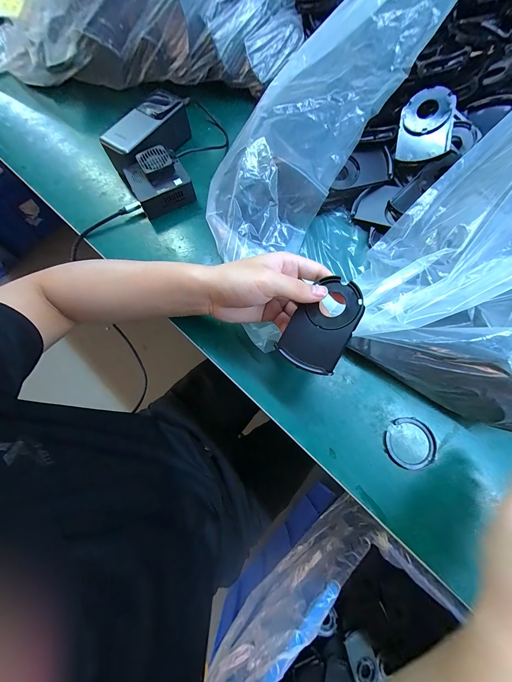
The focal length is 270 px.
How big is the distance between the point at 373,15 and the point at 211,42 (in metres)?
0.227

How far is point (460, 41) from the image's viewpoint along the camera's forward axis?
351 mm

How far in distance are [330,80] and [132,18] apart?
291 millimetres

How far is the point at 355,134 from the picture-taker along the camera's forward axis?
33.4 cm

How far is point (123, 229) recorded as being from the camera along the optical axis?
0.385 metres

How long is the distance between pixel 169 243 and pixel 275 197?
15.4 centimetres

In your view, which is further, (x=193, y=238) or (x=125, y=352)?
(x=125, y=352)

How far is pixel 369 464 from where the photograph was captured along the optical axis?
0.279 meters

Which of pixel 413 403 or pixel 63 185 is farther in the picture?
pixel 63 185

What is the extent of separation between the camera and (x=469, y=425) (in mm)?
282

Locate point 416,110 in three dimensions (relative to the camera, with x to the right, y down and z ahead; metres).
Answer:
(0.203, -0.293, 0.339)

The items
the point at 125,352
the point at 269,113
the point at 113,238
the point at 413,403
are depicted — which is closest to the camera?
the point at 413,403

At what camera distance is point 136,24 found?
0.378 m

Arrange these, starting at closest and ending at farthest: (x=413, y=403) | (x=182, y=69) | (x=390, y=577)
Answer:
(x=413, y=403) < (x=182, y=69) < (x=390, y=577)

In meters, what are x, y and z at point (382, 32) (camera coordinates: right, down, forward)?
(0.173, -0.421, 0.365)

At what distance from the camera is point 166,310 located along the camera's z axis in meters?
0.288

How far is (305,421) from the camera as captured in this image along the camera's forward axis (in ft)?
0.966

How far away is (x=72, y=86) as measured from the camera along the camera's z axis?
459mm

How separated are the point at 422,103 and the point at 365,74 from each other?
0.088 metres

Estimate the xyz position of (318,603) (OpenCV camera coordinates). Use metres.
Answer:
(0.110, 0.458, 0.466)

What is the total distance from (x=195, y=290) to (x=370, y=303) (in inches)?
6.90

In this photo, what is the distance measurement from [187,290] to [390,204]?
28.3 centimetres

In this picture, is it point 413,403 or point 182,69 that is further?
point 182,69
